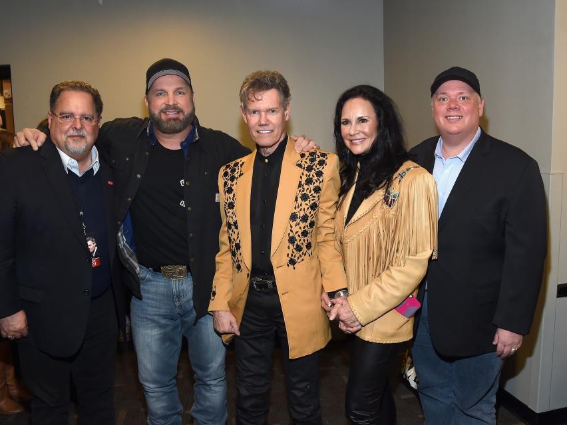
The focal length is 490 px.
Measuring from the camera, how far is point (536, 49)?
281cm

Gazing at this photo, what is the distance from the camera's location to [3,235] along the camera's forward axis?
2.11 meters

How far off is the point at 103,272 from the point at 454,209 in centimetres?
169

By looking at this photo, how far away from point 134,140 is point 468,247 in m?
1.70

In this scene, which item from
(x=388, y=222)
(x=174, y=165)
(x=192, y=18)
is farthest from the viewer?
(x=192, y=18)

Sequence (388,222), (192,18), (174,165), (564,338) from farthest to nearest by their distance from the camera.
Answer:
(192,18)
(564,338)
(174,165)
(388,222)

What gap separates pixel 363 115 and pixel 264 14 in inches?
116

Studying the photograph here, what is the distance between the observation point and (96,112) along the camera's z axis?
2.36m

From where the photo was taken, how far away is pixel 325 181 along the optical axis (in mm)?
2137

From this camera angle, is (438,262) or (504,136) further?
(504,136)

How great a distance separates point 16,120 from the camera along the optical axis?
14.7 ft

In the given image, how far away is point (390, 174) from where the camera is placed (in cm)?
208

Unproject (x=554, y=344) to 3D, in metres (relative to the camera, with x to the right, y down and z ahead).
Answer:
(1.64, 0.80, 2.96)

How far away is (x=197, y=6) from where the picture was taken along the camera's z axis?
179 inches

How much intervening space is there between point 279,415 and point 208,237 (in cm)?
153

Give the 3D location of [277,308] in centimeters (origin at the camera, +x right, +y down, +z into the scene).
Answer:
(-3, 43, 216)

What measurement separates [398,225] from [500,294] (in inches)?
22.5

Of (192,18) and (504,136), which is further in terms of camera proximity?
(192,18)

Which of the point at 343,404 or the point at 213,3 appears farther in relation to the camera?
the point at 213,3

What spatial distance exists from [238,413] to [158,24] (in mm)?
3626

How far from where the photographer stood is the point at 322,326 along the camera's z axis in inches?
87.0

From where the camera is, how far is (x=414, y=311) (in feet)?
6.93

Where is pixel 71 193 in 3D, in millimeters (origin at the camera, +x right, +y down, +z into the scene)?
(-988, -87, 2251)
